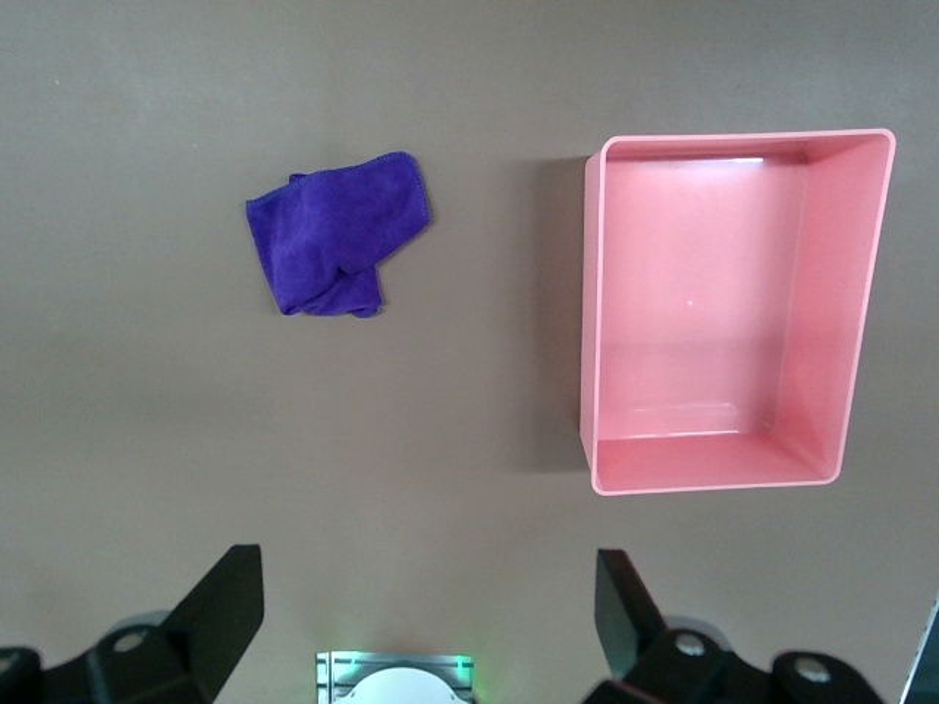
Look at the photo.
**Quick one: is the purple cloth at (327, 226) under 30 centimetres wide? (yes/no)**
Yes

